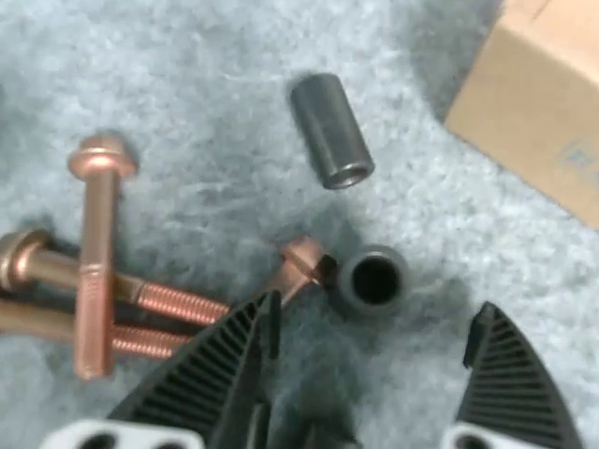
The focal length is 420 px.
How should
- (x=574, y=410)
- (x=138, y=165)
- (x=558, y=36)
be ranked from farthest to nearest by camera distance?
(x=138, y=165) → (x=574, y=410) → (x=558, y=36)

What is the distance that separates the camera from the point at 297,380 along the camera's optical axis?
124mm

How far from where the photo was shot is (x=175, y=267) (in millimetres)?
134

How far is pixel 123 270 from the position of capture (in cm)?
13.5

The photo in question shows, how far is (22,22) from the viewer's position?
0.524 feet

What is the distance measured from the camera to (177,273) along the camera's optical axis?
0.13 m

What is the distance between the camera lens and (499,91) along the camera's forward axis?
11.1 cm

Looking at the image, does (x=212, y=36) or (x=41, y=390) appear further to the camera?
(x=212, y=36)

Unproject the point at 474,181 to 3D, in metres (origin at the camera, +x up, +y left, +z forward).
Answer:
(0.014, -0.053, 0.137)

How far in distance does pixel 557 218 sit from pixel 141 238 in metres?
0.13

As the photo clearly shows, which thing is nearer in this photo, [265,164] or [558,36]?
[558,36]

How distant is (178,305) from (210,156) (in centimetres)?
5.1

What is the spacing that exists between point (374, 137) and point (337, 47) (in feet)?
0.12

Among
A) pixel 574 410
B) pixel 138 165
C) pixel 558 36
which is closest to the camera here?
pixel 558 36

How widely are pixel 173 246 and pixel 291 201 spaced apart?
0.04 meters

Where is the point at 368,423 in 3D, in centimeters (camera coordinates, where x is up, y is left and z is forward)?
(-5.6, -1.6, 11.9)

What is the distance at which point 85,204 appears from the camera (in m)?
0.13

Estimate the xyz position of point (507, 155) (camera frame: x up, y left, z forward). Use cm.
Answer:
(2.1, -6.1, 13.1)

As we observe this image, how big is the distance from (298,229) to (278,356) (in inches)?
1.55

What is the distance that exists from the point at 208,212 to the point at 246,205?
0.01 meters

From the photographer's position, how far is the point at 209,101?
5.84 inches

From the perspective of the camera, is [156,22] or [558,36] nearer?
[558,36]

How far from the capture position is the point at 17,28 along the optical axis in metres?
0.16
